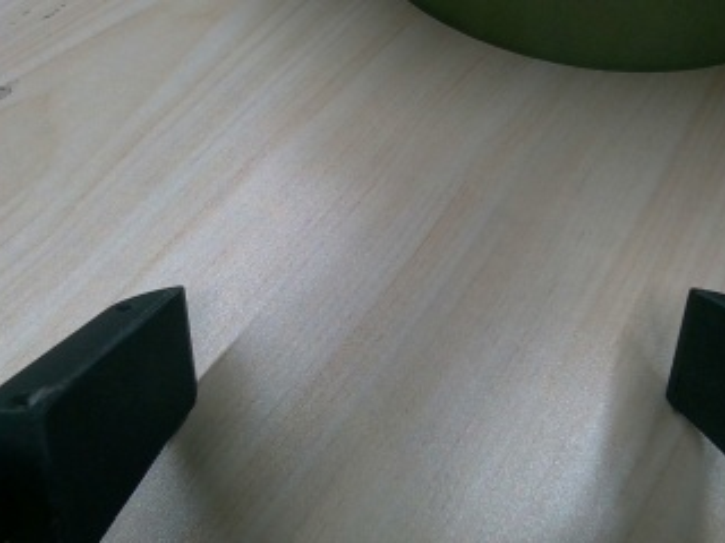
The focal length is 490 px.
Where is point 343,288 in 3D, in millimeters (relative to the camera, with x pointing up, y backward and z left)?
(-4, -109, 4)

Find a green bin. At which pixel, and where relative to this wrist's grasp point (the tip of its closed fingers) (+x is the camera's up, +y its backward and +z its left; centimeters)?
(621,28), offset (7.1, -1.2, -5.3)

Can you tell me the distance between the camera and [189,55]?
0.473 ft

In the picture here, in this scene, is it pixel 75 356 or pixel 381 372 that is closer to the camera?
pixel 75 356

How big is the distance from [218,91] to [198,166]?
0.026m

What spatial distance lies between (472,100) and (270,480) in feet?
0.347

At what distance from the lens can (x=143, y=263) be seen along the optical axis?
0.114m

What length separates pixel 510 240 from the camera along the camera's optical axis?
113mm

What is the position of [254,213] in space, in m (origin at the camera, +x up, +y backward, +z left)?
(0.014, -0.119, 0.025)

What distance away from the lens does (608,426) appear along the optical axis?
0.306ft

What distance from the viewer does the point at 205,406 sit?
99 mm

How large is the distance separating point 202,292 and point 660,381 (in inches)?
3.86

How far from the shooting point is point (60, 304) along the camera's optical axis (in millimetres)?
110

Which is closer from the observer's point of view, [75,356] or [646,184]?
[75,356]

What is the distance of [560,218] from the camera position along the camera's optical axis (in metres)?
0.115

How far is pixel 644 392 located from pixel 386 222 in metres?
0.066

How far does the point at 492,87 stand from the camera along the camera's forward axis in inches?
5.30

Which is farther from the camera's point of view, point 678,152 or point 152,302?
point 678,152
